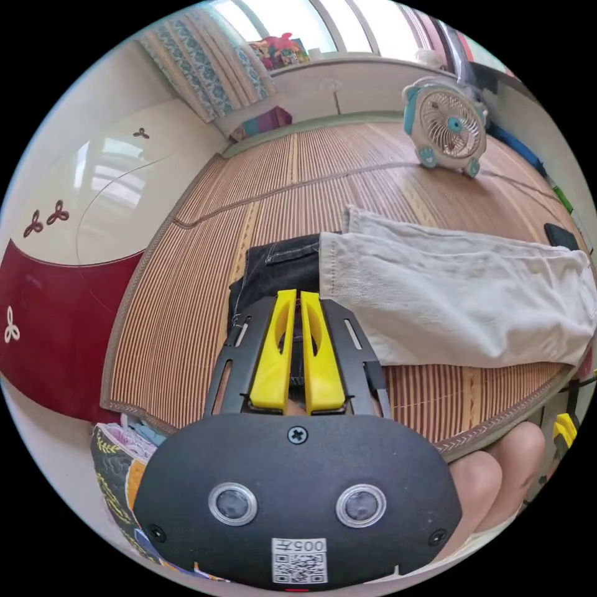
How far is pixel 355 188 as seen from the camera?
0.48m

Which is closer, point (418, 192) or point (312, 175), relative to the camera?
point (418, 192)

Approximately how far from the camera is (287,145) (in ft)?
2.48

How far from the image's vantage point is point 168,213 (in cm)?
61.4

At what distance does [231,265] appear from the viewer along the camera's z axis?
491 mm

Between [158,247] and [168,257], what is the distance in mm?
67

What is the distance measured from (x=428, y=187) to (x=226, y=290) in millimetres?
712

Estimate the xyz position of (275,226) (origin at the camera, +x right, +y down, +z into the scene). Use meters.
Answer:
(-0.077, -0.235, 0.505)

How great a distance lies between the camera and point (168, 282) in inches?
22.08

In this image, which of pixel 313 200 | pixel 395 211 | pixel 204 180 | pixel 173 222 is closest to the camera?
pixel 395 211

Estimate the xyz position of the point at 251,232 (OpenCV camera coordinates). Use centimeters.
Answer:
(-15.6, -22.6, 52.3)

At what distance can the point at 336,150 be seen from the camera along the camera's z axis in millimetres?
607

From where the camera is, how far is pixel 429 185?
1.338ft

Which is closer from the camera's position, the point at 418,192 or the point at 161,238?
the point at 418,192

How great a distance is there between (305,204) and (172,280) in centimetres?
55.5

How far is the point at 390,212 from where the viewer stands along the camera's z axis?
0.41 metres

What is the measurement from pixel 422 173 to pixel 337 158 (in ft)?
1.15

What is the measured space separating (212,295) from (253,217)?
11.65 inches

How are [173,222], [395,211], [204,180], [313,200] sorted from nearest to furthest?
[395,211]
[313,200]
[173,222]
[204,180]

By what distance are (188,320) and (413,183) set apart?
0.83 m

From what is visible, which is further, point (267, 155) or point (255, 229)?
point (267, 155)

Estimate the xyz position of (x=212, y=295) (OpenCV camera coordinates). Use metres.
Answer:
(-0.251, -0.021, 0.467)

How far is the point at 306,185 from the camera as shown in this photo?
0.55 meters
